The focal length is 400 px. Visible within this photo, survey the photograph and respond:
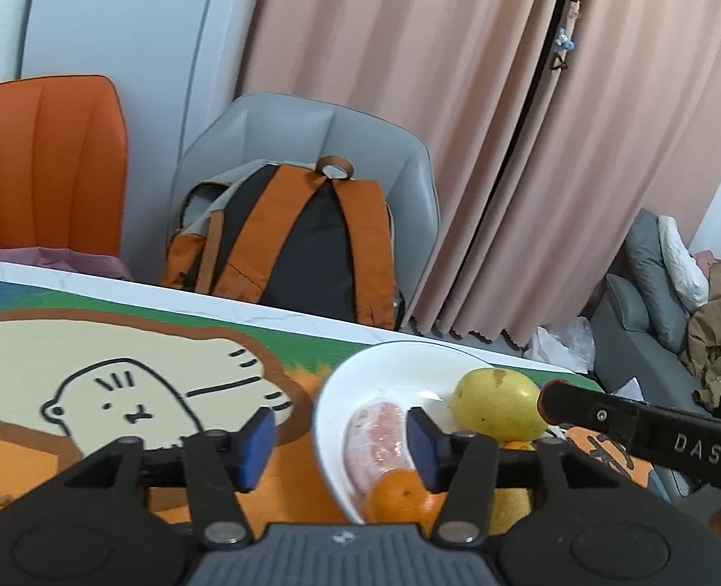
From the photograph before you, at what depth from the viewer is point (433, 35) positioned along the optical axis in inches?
43.33

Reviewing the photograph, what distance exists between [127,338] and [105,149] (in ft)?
1.950

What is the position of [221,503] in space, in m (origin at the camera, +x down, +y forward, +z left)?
(0.039, 0.064, 0.026)

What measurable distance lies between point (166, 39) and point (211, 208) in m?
0.467

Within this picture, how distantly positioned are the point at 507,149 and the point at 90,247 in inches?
53.00

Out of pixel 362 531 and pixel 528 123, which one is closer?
pixel 362 531

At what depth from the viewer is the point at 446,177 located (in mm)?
1393

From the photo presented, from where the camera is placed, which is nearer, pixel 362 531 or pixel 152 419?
pixel 362 531

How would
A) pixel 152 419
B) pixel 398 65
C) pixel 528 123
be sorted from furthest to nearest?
pixel 528 123
pixel 398 65
pixel 152 419

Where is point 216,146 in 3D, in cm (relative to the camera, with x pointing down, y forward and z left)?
(-25.6, 62.1, 24.3)

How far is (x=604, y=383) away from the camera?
5.198 feet

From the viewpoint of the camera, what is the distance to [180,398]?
0.252m

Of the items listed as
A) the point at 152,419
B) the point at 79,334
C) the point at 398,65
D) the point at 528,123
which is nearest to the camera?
the point at 152,419

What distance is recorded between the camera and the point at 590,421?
14.4 cm

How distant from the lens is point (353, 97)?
1222mm

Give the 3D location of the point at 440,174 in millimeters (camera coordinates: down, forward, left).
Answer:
(-439, 1400, -295)

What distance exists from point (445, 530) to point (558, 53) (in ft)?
5.132

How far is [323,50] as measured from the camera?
3.671ft

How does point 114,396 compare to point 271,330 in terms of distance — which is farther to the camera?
point 271,330

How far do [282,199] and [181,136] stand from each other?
15.85 inches

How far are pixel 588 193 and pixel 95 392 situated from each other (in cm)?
176.6

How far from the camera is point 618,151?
1.358 m

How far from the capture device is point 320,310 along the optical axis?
1.821 ft
